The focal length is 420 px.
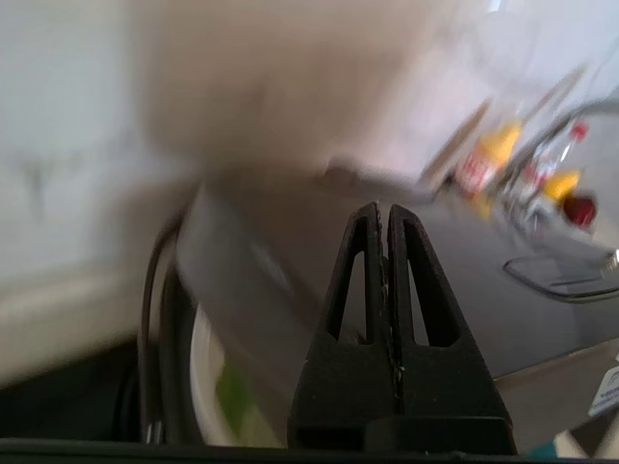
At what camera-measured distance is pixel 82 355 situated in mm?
436

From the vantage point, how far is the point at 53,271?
43.4 centimetres

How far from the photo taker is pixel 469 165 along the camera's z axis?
2.380ft

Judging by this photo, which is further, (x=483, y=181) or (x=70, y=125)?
(x=483, y=181)

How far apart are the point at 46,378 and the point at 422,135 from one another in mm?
579

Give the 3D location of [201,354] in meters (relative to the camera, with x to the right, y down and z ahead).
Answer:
(-0.080, 0.092, 0.318)

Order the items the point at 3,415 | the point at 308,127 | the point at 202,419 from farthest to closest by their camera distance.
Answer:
the point at 308,127, the point at 3,415, the point at 202,419

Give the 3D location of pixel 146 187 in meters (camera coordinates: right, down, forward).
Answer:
(-0.159, -0.044, 0.421)

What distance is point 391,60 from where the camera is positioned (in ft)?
1.586

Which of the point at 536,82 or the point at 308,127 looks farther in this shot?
the point at 536,82

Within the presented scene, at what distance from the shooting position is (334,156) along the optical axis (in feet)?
1.865

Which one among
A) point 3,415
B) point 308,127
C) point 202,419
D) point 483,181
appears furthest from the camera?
point 483,181

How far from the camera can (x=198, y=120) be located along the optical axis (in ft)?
1.300

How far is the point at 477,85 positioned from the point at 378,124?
0.201 meters

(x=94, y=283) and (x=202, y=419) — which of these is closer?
(x=202, y=419)

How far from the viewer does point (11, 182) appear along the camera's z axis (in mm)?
338

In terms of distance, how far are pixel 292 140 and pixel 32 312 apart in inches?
12.81

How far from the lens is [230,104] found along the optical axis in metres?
0.402

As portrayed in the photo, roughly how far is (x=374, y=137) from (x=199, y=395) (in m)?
0.420

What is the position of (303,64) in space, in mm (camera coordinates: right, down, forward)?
(-5, -164, 413)

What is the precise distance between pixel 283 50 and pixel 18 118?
21.5 centimetres

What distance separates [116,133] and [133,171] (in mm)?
48

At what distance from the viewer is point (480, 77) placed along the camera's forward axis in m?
0.627
